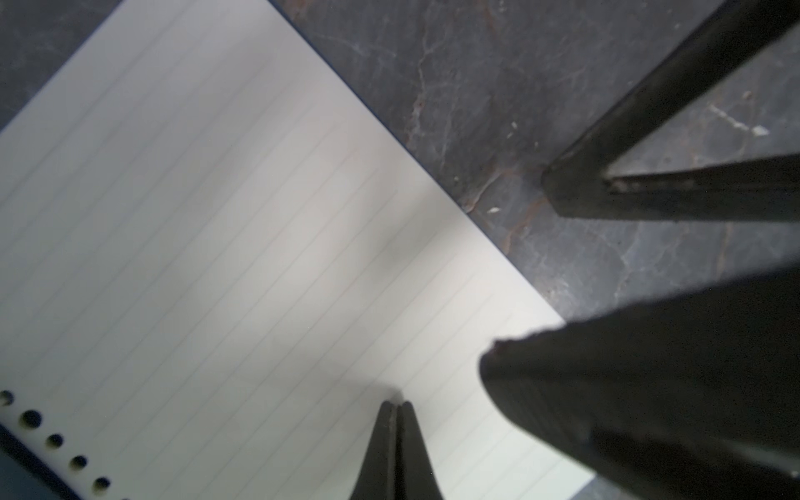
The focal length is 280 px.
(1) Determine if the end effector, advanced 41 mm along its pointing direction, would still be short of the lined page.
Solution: no
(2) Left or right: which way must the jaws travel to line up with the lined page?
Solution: Left, as far as I can tell.
